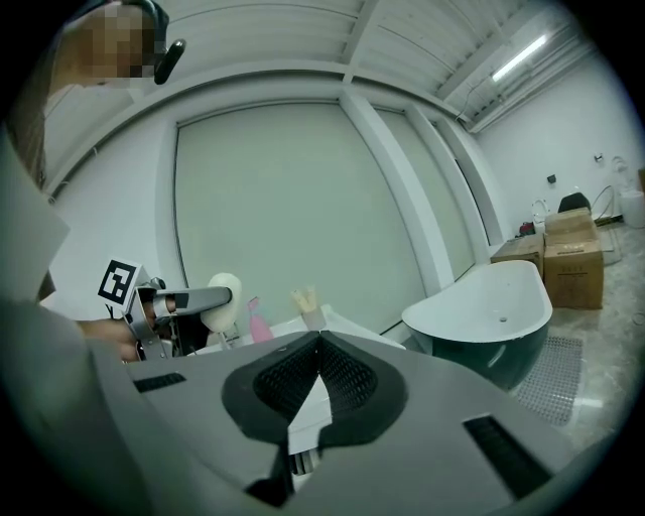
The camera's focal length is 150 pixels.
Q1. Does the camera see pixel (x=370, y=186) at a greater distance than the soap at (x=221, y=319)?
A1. yes

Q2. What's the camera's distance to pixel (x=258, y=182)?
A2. 94.6 cm

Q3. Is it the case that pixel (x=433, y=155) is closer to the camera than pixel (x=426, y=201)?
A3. no

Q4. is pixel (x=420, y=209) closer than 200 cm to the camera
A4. yes

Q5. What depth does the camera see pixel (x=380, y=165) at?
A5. 115.1 cm

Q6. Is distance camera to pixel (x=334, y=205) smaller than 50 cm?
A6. no

